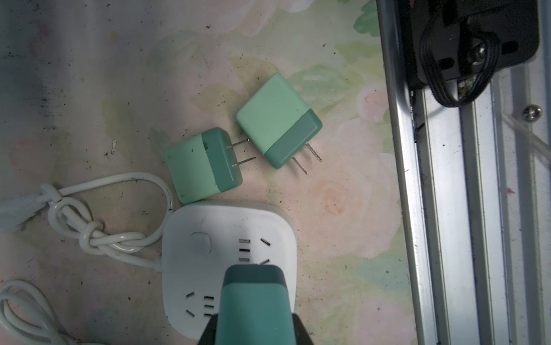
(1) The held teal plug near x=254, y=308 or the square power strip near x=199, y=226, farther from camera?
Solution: Farther: the square power strip
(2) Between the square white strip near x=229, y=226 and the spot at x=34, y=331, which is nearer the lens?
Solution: The square white strip near x=229, y=226 is nearer the lens.
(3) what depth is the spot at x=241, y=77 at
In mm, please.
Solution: Roughly 173 millimeters.
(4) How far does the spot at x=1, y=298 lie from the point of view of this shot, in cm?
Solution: Close to 17.9 centimeters.
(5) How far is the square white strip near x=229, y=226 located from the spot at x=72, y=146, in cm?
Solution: My estimate is 15.6 centimeters.
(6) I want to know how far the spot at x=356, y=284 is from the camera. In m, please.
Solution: Roughly 0.176 meters.
